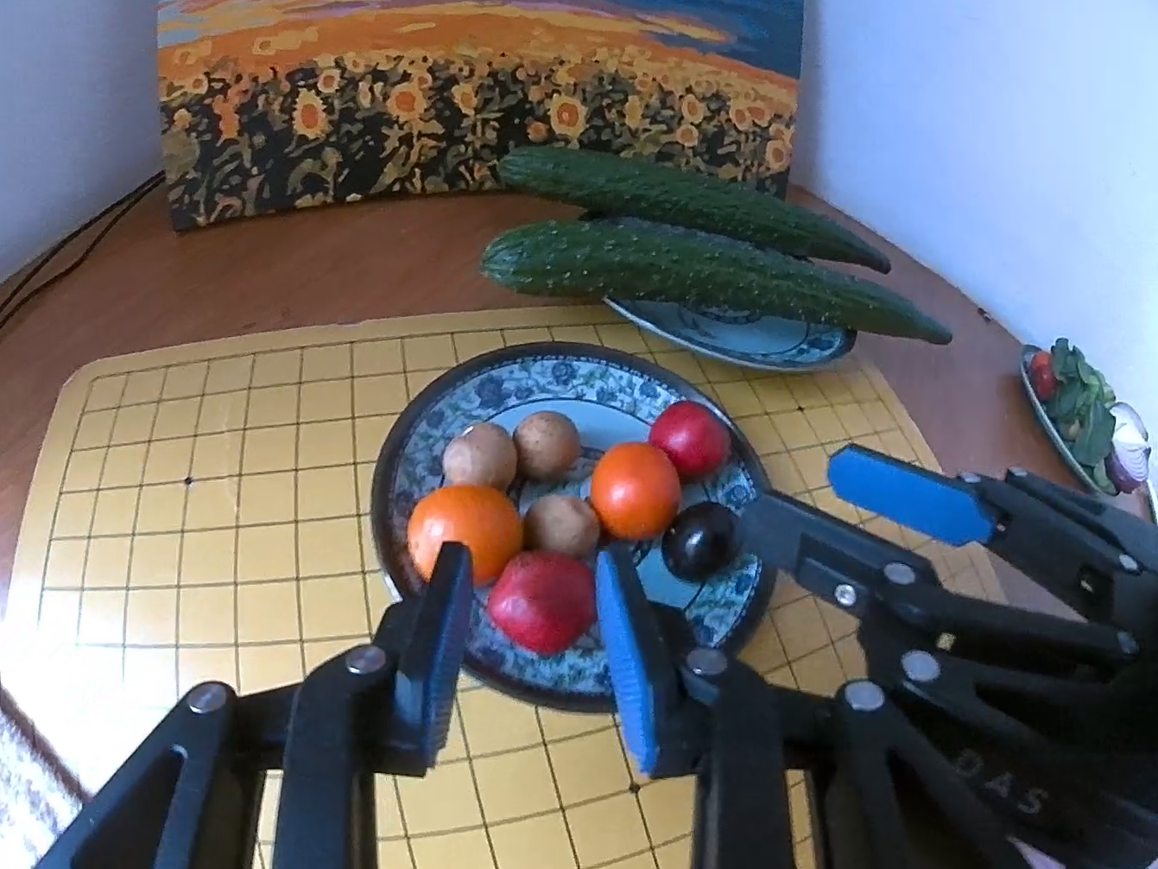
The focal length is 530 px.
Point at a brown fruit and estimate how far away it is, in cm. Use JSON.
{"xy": [545, 439], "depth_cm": 18.5}
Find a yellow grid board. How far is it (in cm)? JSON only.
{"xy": [195, 533], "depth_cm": 16.7}
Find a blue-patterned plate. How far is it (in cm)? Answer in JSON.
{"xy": [607, 392], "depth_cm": 22.7}
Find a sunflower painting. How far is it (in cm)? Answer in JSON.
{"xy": [382, 14], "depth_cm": 25.1}
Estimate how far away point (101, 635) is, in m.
0.13
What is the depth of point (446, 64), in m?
0.28
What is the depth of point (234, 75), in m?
0.24
